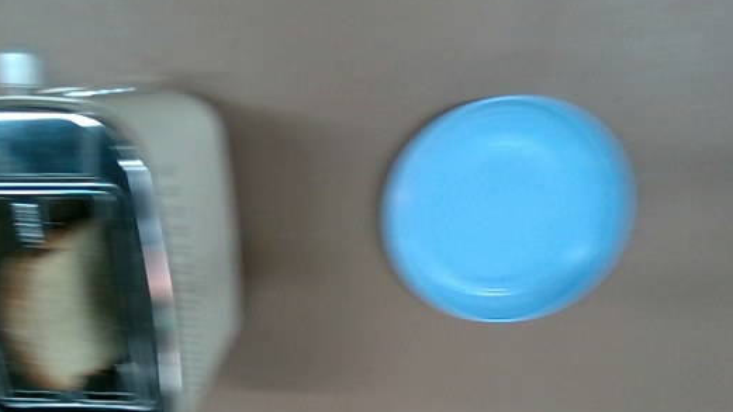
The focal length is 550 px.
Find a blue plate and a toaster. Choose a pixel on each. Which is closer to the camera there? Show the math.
Blue plate: at (508, 208), depth: about 47.7 cm
Toaster: at (196, 267), depth: about 39.0 cm
Comparison: 39.0 < 47.7
Closer to the camera: toaster
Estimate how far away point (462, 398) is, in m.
0.55
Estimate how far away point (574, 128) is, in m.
0.44
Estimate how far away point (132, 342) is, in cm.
35.0
